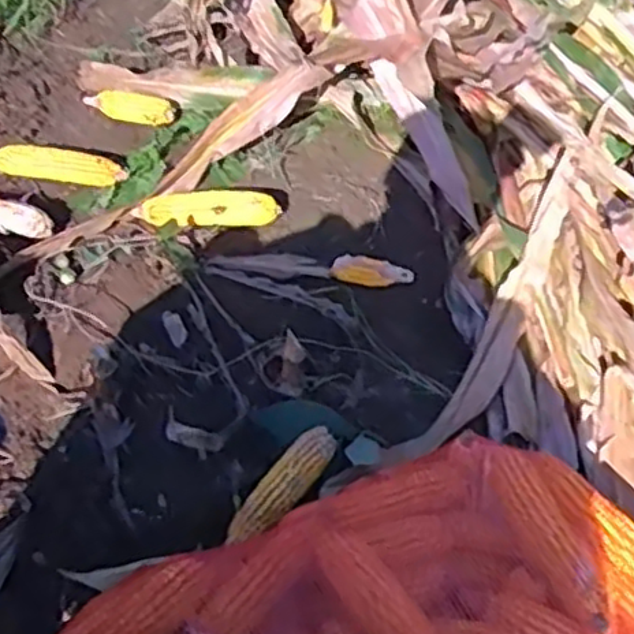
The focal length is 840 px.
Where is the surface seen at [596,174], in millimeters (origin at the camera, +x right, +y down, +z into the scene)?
(404, -207, 1226)

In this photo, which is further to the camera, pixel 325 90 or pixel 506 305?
pixel 325 90

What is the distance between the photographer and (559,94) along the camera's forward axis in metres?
1.462

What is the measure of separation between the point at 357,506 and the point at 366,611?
14.7cm

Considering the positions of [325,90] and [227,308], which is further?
[325,90]

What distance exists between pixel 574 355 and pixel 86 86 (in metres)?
0.931

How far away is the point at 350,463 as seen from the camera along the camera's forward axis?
103.3 centimetres

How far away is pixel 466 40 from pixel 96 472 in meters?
0.958

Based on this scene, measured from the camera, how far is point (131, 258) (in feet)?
4.053

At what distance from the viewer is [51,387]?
3.591 feet

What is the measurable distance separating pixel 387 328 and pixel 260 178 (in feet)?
1.253

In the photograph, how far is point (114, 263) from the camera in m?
1.225

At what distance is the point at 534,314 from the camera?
1.193m

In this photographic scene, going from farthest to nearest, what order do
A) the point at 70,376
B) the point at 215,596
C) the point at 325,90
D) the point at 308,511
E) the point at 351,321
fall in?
the point at 325,90 > the point at 351,321 > the point at 70,376 > the point at 308,511 > the point at 215,596

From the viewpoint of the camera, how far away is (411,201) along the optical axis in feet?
4.469

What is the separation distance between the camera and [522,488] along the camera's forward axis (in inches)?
36.85

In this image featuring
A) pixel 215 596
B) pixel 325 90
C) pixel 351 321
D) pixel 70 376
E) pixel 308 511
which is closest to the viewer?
pixel 215 596

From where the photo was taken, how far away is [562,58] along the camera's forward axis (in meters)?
1.502

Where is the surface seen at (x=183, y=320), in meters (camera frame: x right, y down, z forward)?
(-0.188, 0.005, 1.173)

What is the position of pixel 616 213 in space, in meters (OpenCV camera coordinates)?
(0.430, -0.148, 1.217)

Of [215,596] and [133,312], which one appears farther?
[133,312]

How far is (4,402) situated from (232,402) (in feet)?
0.983

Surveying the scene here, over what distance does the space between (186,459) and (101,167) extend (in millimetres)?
553
